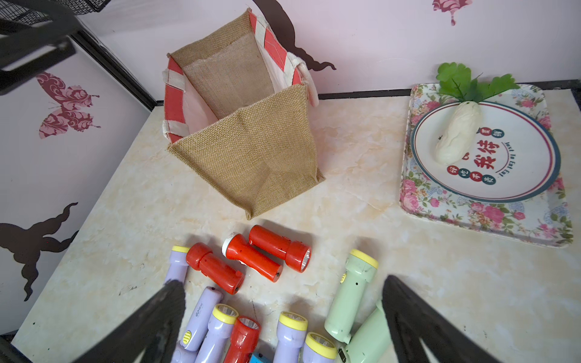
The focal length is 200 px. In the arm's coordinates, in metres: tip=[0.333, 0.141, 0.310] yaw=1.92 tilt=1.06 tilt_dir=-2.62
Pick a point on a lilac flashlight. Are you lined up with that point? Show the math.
Lilac flashlight: pixel (291, 328)
Spot straight below the gripper: (333, 307)
Gap right in the picture: about -0.064 m
Gap up in the picture: about -0.026 m
Picture right, in the arm's axes = (cos(yaw), sin(yaw)) = (cos(1.92), sin(1.92)) = (-0.342, 0.940)
Picture up, in the arm's axes = (-sin(yaw), cos(yaw)) = (-0.940, -0.342)
Move = gap right * picture right + gap up * picture up = -0.064 * (-0.342, 0.940) + (-0.026) * (-0.940, -0.342) = (0.046, -0.051) m
New position = tip + move = (0.333, 0.141) + (0.046, -0.051) = (0.379, 0.090) m
Length of the move = sqrt(0.046^2 + (-0.051)^2) = 0.069 m
Lined up (within 0.02 m)? 0.069 >= 0.02, so no
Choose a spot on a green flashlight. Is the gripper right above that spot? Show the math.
Green flashlight: pixel (362, 266)
Spot straight below the gripper: (333, 307)
Gap right in the picture: about 0.051 m
Gap up in the picture: about 0.050 m
Picture right, in the arm's axes = (cos(yaw), sin(yaw)) = (cos(1.92), sin(1.92)) = (-0.342, 0.940)
Picture up, in the arm's axes = (-sin(yaw), cos(yaw)) = (-0.940, -0.342)
Move = gap right * picture right + gap up * picture up = 0.051 * (-0.342, 0.940) + 0.050 * (-0.940, -0.342) = (-0.064, 0.031) m
New position = tip + move = (0.333, 0.141) + (-0.064, 0.031) = (0.269, 0.172) m
Length of the move = sqrt((-0.064)^2 + 0.031^2) = 0.071 m
Lined up (within 0.02 m)? 0.071 >= 0.02, so no
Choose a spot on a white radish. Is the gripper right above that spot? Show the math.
White radish: pixel (452, 146)
Spot straight below the gripper: (333, 307)
Gap right in the picture: about 0.235 m
Gap up in the picture: about 0.224 m
Picture right, in the arm's axes = (cos(yaw), sin(yaw)) = (cos(1.92), sin(1.92)) = (-0.342, 0.940)
Picture up, in the arm's axes = (-sin(yaw), cos(yaw)) = (-0.940, -0.342)
Move = gap right * picture right + gap up * picture up = 0.235 * (-0.342, 0.940) + 0.224 * (-0.940, -0.342) = (-0.291, 0.144) m
New position = tip + move = (0.333, 0.141) + (-0.291, 0.144) = (0.042, 0.285) m
Length of the move = sqrt((-0.291)^2 + 0.144^2) = 0.325 m
Lined up (within 0.02 m)? 0.325 >= 0.02, so no
